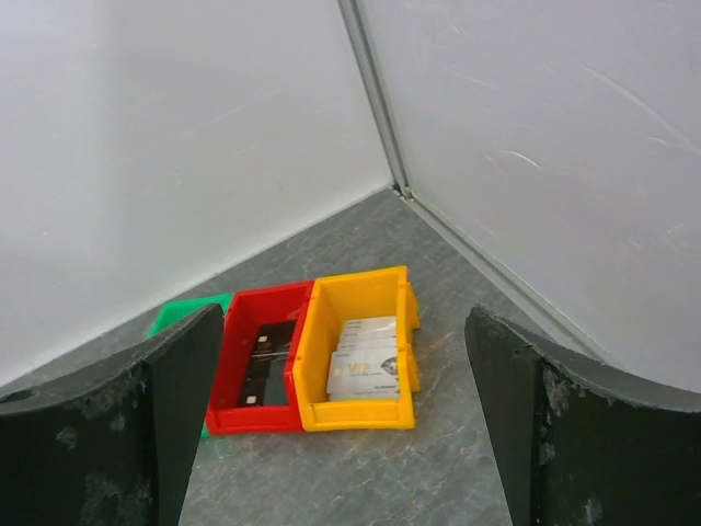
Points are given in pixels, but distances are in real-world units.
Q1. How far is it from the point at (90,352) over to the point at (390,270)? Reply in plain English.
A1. The segment joining the point at (90,352) and the point at (390,270) has a length of 56.5 centimeters.

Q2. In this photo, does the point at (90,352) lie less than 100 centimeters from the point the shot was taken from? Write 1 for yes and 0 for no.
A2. 1

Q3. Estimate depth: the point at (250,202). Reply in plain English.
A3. The estimated depth of the point at (250,202) from the camera is 76.9 centimeters.

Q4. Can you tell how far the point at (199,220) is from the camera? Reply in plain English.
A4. Along the camera's viewing axis, the point at (199,220) is 75.5 centimeters out.

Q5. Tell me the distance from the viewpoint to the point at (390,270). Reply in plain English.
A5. The camera sees the point at (390,270) at a depth of 51.9 centimeters.

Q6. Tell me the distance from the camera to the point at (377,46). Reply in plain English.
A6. The distance from the camera to the point at (377,46) is 65.1 centimeters.

